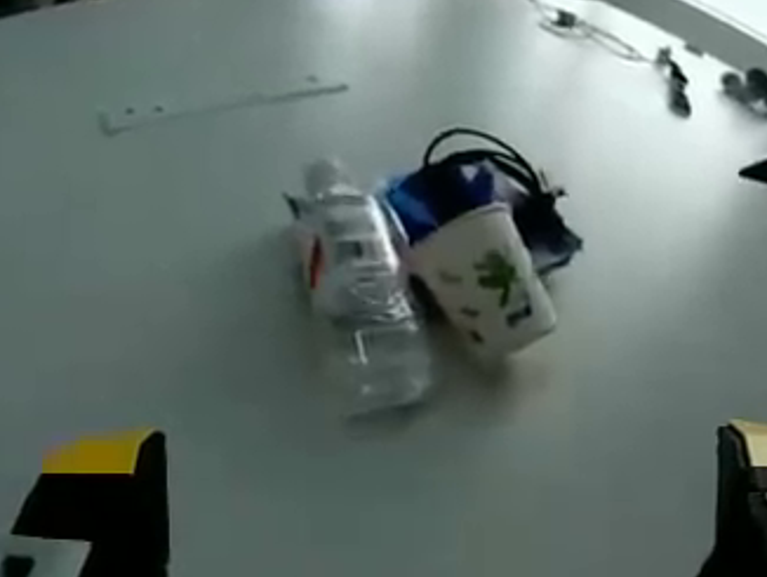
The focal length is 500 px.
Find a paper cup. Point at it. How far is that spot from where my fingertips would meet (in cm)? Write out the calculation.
Where the fingertips would meet: at (418, 417), depth ≈ 12.4 cm
Paper cup: at (483, 281), depth ≈ 27.4 cm
Ahead = object depth − fingertip depth = 27.4 − 12.4 = 15.0 cm
Right of the fingertips ≈ 3.3 cm
Down from the fingertips ≈ -1.9 cm
Straight-line distance = √(ahead² + right² + down²) = √(15.0² + 3.3² + (-1.9)²) = 15.5 cm
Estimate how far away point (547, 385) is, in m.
0.30
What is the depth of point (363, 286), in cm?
26.1
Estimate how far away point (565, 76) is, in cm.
81.6
